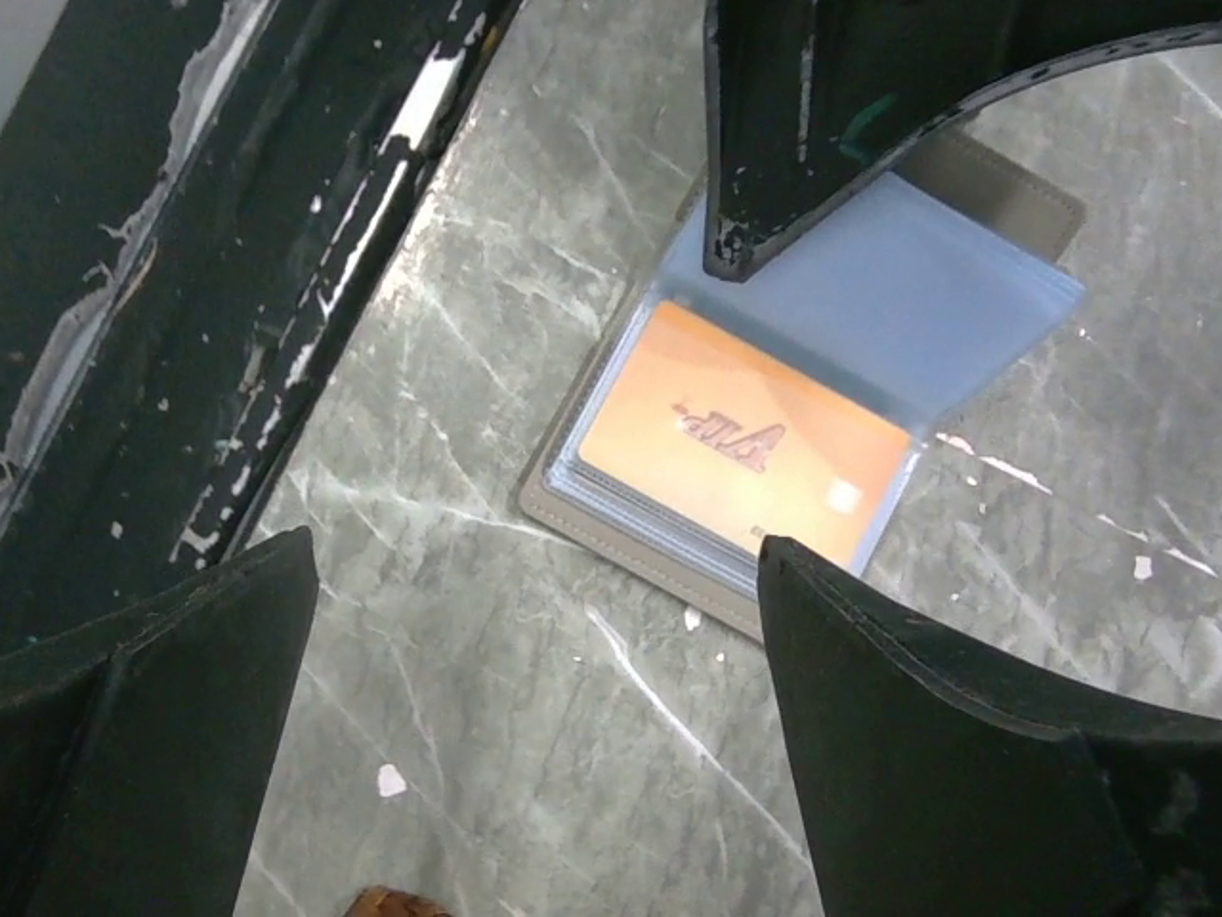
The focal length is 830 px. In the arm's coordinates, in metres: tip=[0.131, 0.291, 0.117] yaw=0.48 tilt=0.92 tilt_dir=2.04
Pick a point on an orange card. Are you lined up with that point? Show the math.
Orange card: at (770, 459)
Where the gripper would land if lowered straight down: (542, 531)
Offset right in the picture ≈ 0.068 m
Offset up in the picture ≈ 0.022 m
Picture right, in the arm's axes = (cos(yaw), sin(yaw)) = (cos(0.48), sin(0.48)) = (0.887, 0.462)
Picture up, in the arm's axes = (-sin(yaw), cos(yaw)) = (-0.462, 0.887)
Move = offset right × picture right + offset up × picture up = 0.068 × (0.887, 0.462) + 0.022 × (-0.462, 0.887) = (0.050, 0.051) m
Target = tip + move = (0.131, 0.291) + (0.050, 0.051) = (0.181, 0.342) m
Distance to move = √(0.050² + 0.051²) = 0.071 m
Lined up (within 0.02 m)? 0.071 ≥ 0.02, so no
